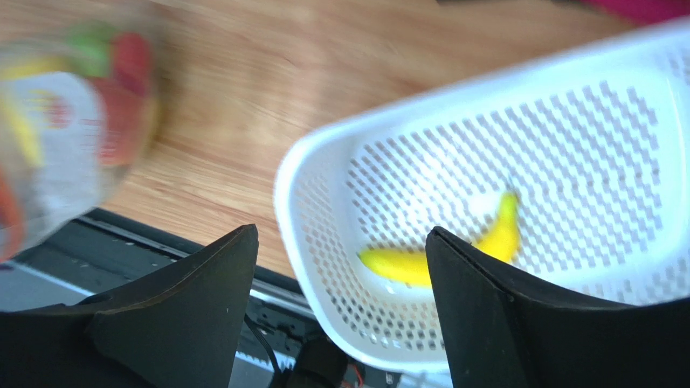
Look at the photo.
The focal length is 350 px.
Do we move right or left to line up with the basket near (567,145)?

right

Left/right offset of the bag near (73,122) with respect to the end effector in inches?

left: 7.8 inches

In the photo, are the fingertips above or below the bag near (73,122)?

below

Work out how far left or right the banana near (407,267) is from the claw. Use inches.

right: 2.7 inches

